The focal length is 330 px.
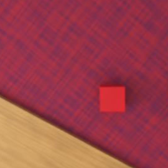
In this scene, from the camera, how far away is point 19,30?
0.400 m

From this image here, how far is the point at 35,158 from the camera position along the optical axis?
1.354ft

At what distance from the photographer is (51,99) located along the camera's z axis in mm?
407

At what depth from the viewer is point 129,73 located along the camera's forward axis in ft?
1.315

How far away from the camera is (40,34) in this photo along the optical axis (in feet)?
1.311
